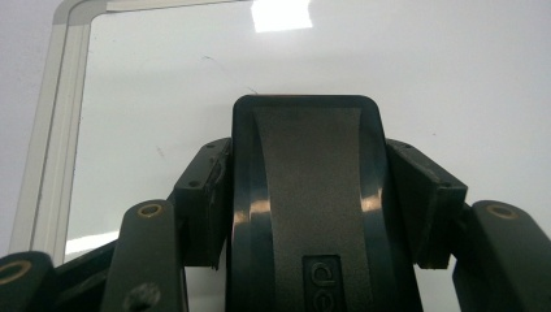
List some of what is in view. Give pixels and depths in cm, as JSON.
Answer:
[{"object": "black board eraser", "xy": [306, 208], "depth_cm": 7.7}]

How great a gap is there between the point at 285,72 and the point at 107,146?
88mm

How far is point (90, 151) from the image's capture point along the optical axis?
0.383 feet

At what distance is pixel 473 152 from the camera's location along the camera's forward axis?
0.126m

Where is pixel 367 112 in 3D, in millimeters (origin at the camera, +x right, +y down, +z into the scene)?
(30, -15, 93)

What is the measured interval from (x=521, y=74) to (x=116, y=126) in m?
0.206

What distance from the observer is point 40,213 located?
107 mm

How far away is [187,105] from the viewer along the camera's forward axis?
0.425 ft

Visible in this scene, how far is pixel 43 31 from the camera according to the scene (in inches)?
6.07

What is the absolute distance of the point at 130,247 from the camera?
54mm

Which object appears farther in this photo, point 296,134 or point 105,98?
point 105,98

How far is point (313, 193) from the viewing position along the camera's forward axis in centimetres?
7.9

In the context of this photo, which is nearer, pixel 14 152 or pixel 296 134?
pixel 296 134

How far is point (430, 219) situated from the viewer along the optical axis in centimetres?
7.0

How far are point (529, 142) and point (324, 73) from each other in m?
0.102

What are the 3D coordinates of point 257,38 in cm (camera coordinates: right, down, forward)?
(-0.9, -6.2, 14.8)

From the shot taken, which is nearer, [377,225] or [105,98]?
[377,225]

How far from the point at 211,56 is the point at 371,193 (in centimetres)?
10.5
